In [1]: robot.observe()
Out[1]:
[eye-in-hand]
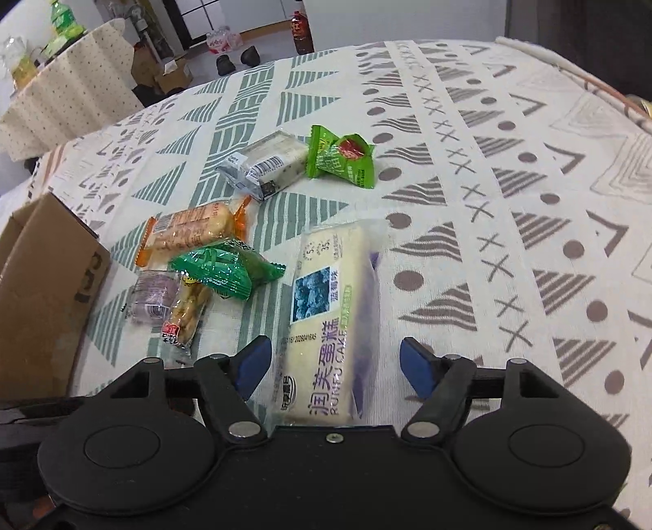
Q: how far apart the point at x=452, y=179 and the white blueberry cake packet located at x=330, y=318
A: 0.152 meters
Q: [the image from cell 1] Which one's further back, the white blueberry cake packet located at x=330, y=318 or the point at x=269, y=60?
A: The point at x=269, y=60
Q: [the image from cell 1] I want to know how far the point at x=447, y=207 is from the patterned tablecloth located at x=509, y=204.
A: 0.049 meters
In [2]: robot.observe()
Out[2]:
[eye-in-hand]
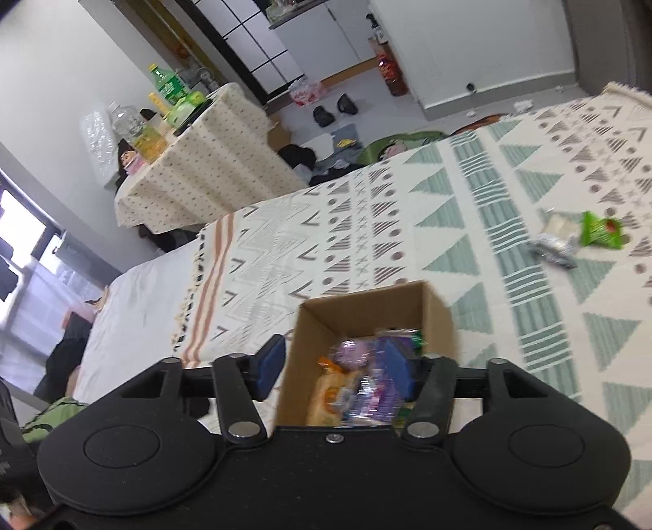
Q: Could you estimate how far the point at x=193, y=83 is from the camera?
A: 2.338 meters
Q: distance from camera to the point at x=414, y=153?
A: 0.564 meters
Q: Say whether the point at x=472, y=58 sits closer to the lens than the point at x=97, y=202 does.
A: Yes
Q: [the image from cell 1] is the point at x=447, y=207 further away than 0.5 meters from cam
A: No
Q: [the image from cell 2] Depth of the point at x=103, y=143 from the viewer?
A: 1.243 meters
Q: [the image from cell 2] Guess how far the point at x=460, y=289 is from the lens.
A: 0.361 meters
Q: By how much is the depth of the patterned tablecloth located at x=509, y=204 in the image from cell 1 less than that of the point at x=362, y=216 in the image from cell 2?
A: 0.346 meters
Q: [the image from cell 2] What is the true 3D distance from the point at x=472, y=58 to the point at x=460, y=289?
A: 1.366 meters
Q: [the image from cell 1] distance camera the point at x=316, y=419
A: 0.112 meters
